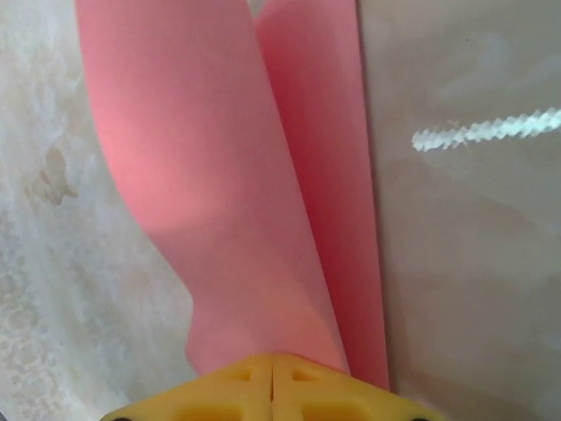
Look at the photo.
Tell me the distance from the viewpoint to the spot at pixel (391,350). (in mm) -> It's 92 mm away.
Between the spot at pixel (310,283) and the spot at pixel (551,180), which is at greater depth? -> the spot at pixel (310,283)
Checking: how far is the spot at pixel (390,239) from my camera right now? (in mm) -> I'd estimate 85 mm.
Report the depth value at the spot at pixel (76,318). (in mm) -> That's 236 mm.
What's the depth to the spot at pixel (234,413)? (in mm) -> Depth: 70 mm.
